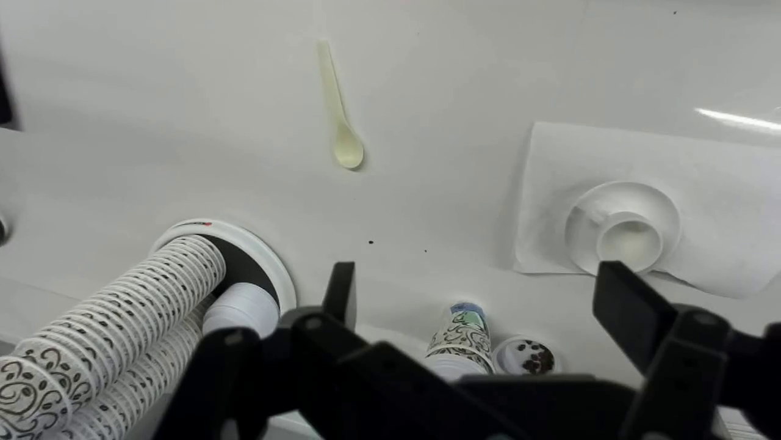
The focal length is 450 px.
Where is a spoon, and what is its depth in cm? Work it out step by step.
Pixel: (338, 113)
Edge pixels: (319, 65), (355, 170)
Apparent size = √((355 - 319)² + (170 - 65)²) = 111 px
Actual size ≈ 12.7 cm
Depth = focal length · actual size / apparent size = 450 · 12.7 / 111 = 51.5 cm
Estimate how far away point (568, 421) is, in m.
0.085
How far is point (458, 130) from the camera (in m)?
0.505
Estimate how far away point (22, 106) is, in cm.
63.2
